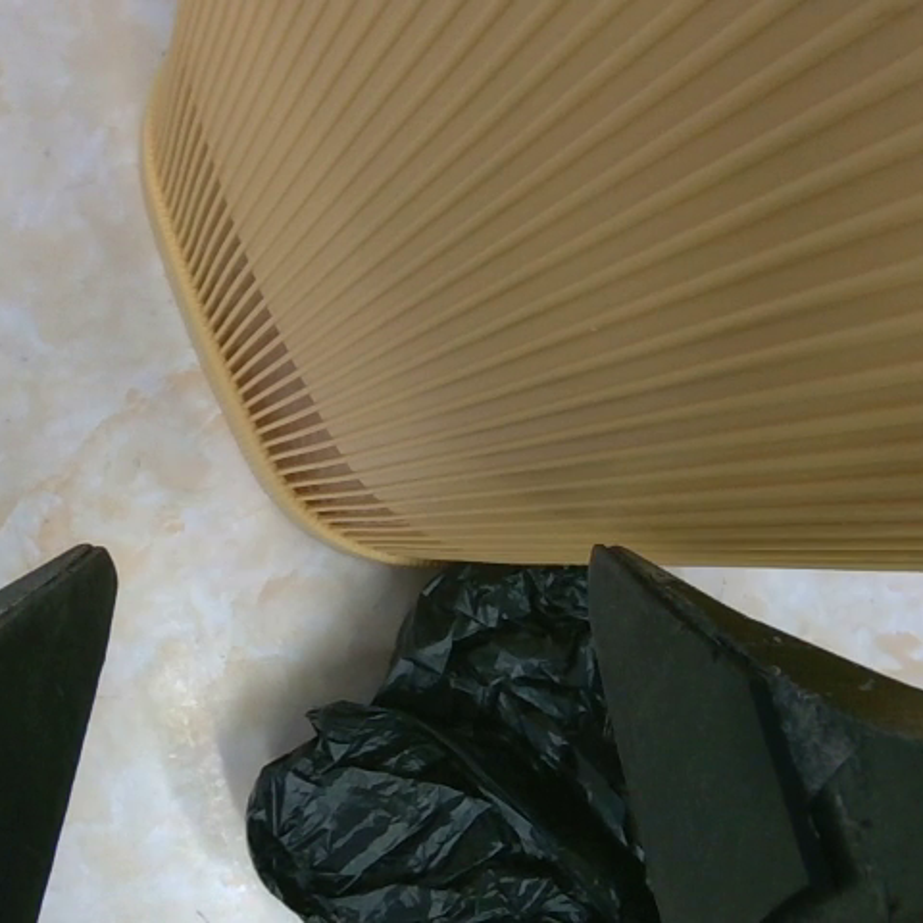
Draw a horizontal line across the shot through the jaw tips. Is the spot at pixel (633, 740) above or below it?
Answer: below
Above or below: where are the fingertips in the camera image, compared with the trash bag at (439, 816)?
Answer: above
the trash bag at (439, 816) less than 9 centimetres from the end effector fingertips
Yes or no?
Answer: no
